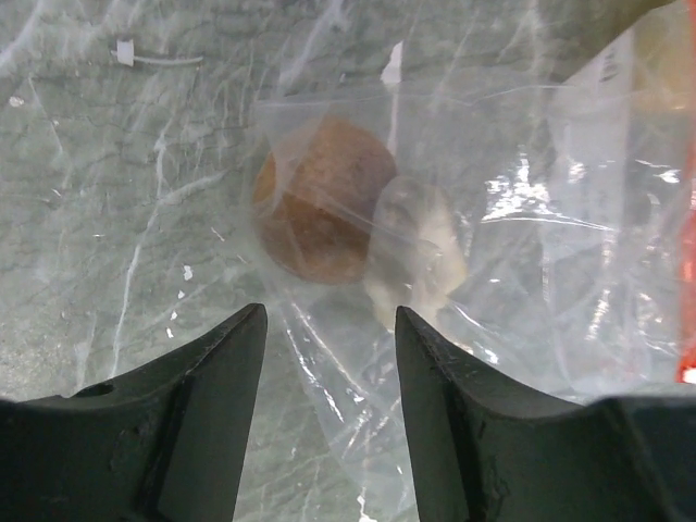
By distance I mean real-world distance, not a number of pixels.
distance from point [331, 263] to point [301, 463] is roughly thirteen centimetres
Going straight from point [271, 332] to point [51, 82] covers fourteen centimetres.
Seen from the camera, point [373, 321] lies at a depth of twenty-four centimetres.
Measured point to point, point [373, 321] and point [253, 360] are eleven centimetres apart.
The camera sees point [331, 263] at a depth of twenty centimetres.
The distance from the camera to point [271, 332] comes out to twenty-two centimetres.
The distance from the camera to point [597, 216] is twenty-nine centimetres.
